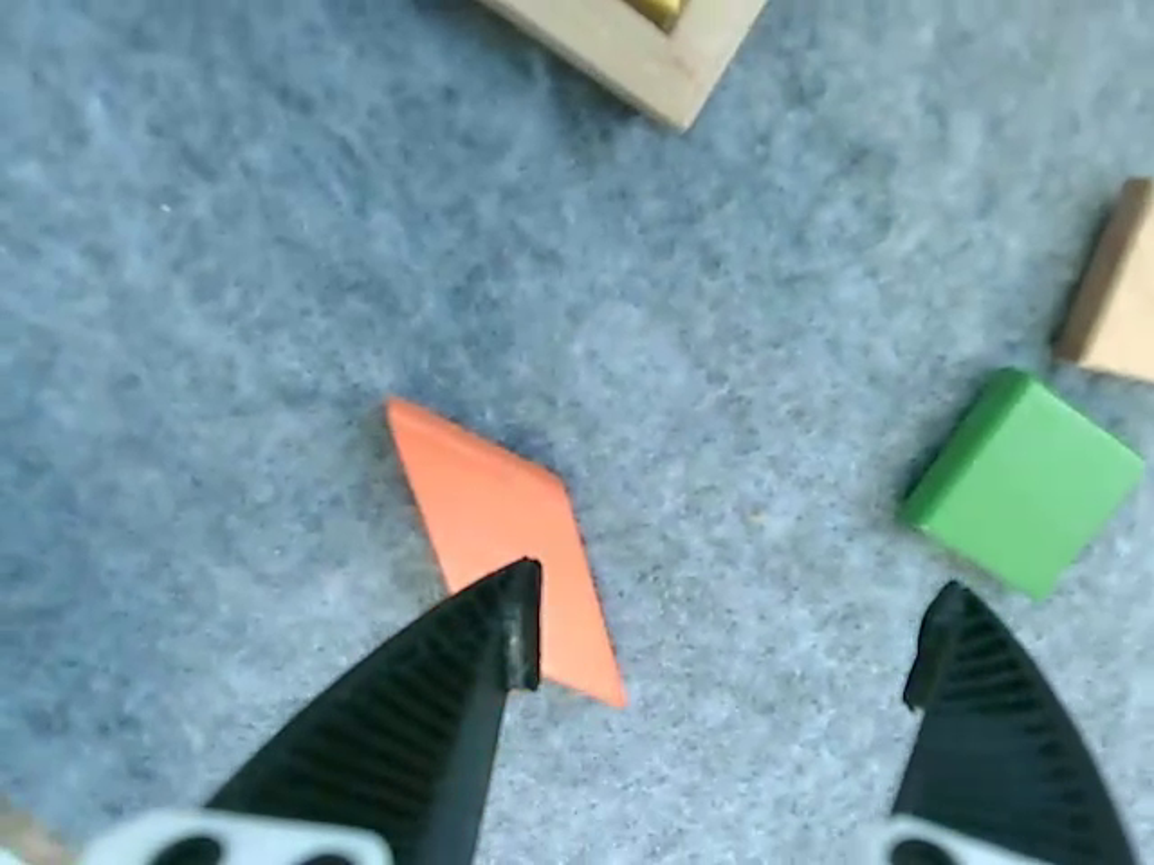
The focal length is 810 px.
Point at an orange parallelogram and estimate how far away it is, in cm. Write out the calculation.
Location: (494, 525)
Endpoints: (443, 575), (578, 526)
Span in pixels = √((578 - 443)² + (575 - 526)²) = 144 px
Physical span ≈ 2.5 cm
Depth = focal length × physical span / span in pixels = 810 × 2.5 / 144 = 14.1 cm
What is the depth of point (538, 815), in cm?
17.1
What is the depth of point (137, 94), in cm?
12.1
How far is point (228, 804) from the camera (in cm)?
7.6
